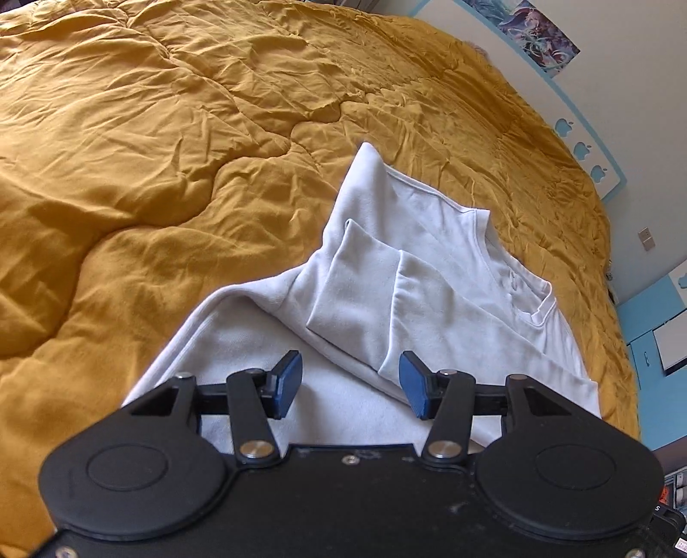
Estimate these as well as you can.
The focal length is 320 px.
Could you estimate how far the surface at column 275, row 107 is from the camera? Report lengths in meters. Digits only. 0.28
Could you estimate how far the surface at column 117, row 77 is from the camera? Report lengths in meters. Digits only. 0.18
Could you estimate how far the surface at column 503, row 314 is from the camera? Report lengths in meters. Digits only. 0.32
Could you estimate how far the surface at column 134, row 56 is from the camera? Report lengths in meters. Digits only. 0.20
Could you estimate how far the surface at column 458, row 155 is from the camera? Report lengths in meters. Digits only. 0.54
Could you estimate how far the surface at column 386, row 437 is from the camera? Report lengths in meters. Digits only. 0.16
